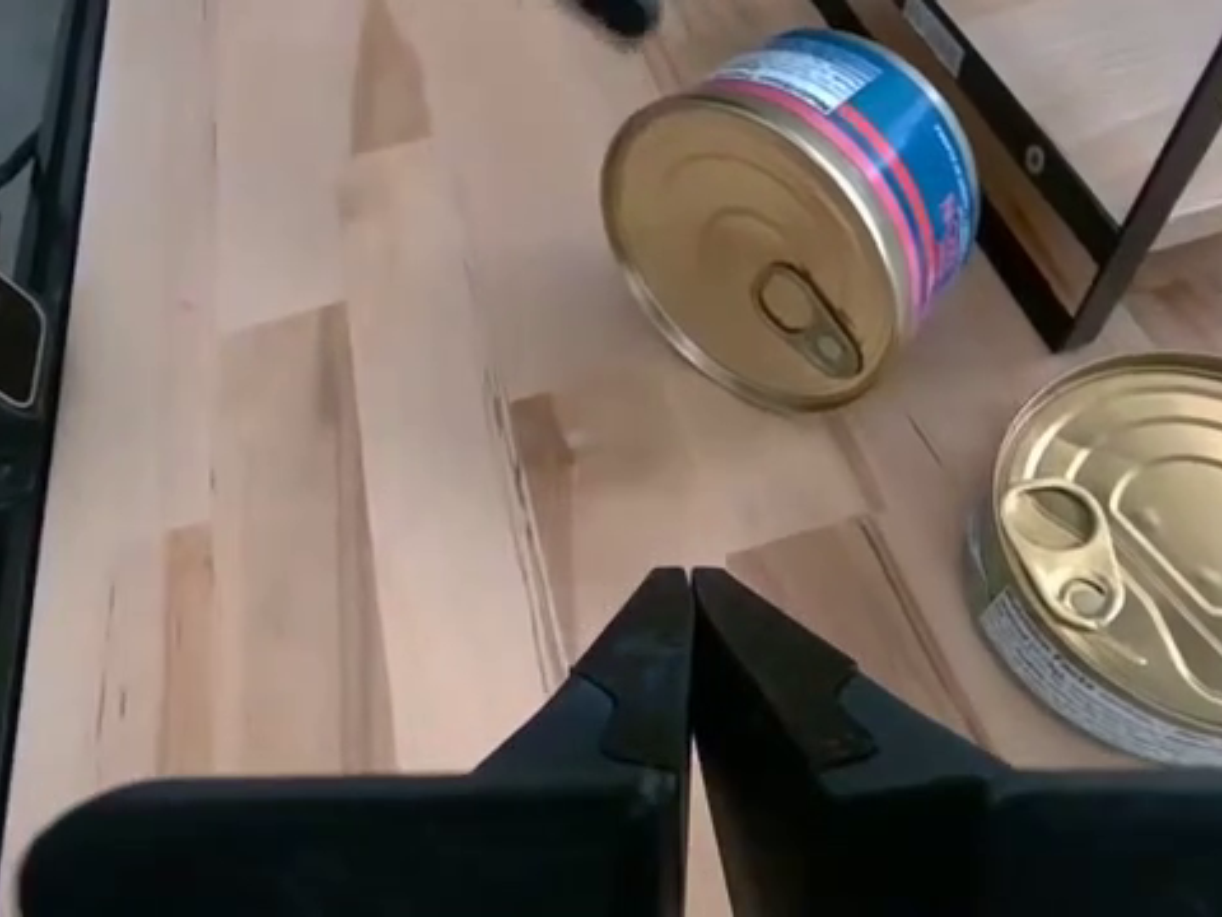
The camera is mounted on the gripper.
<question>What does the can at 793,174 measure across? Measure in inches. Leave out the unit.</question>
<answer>3.5</answer>
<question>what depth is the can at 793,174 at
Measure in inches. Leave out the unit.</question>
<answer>6.6</answer>
